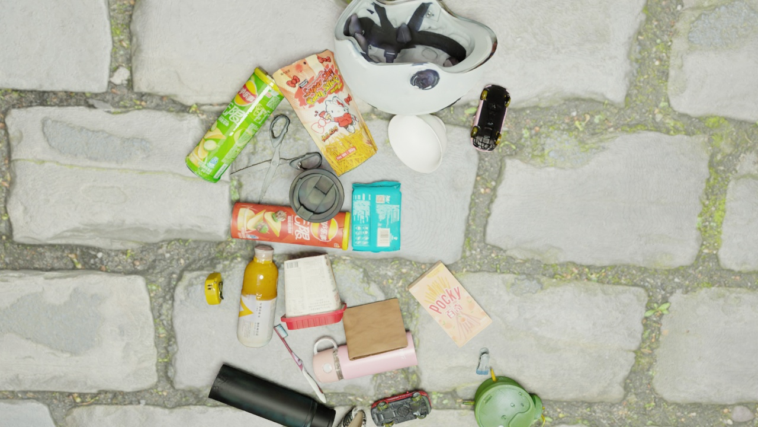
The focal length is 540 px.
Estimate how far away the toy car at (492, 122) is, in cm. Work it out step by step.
Opposite edges: (498, 85), (481, 151)
Physical size across the line of sight ≈ 12.4 cm
Size in pixels = sqrt((498 - 481)^2 + (151 - 85)^2) = 68 px
Depth = focal length * physical size / size in pixels = 540 * 12.4 / 68 = 98.5 cm
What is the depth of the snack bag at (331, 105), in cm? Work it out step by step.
Opposite edges: (299, 59), (354, 168)
Physical size across the line of sight ≈ 21.5 cm
Size in pixels = sqrt((354 - 299)^2 + (168 - 59)^2) = 122 px
Depth = focal length * physical size / size in pixels = 540 * 21.5 / 122 = 95.2 cm
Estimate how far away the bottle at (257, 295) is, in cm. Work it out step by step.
Opposite edges: (264, 244), (253, 347)
Physical size across the line of sight ≈ 19.5 cm
Size in pixels = sqrt((264 - 253)^2 + (347 - 244)^2) = 104 px
Depth = focal length * physical size / size in pixels = 540 * 19.5 / 104 = 101.2 cm
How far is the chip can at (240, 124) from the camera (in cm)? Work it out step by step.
Opposite edges: (272, 77), (196, 175)
Physical size across the line of sight ≈ 22.0 cm
Size in pixels = sqrt((272 - 196)^2 + (175 - 77)^2) = 124 px
Depth = focal length * physical size / size in pixels = 540 * 22.0 / 124 = 95.8 cm
